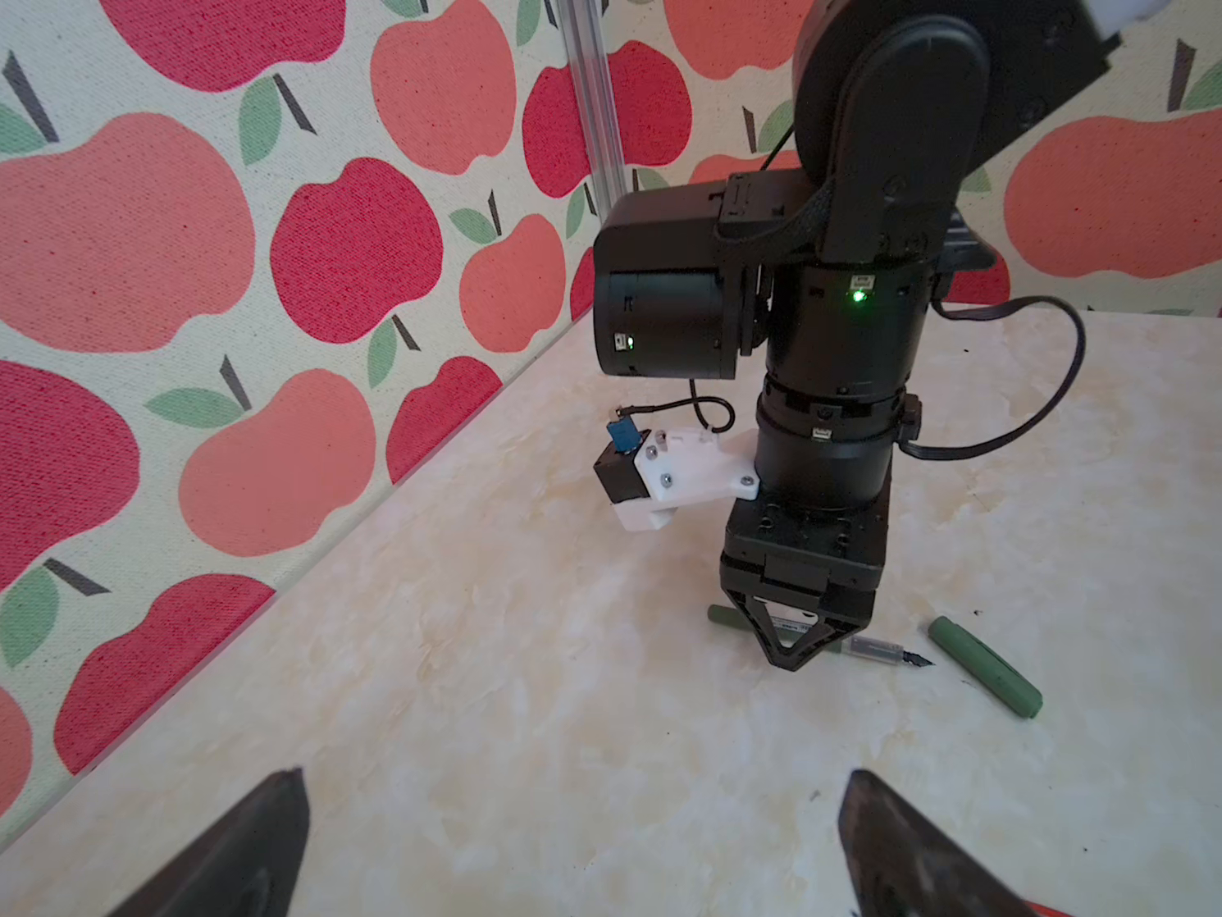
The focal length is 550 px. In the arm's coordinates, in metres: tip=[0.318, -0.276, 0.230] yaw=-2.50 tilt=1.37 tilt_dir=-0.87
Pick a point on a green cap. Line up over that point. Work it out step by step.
Green cap: pixel (987, 667)
Where the gripper would land: below the picture
Offset right in the picture ~ 0.168 m
Offset up in the picture ~ 0.126 m
Picture right, in the arm's axes = (cos(yaw), sin(yaw)) = (cos(-2.50), sin(-2.50)) = (-0.801, -0.598)
Picture up, in the arm's axes = (-sin(yaw), cos(yaw)) = (0.598, -0.801)
Move = offset right * picture right + offset up * picture up = 0.168 * (-0.801, -0.598) + 0.126 * (0.598, -0.801) = (-0.059, -0.201) m
Target = tip + move = (0.318, -0.276) + (-0.059, -0.201) = (0.259, -0.477) m
Distance to move = sqrt((-0.059)**2 + (-0.201)**2) = 0.209 m
Lined up before the move (within 0.02 m)? 0.209 >= 0.02, so no
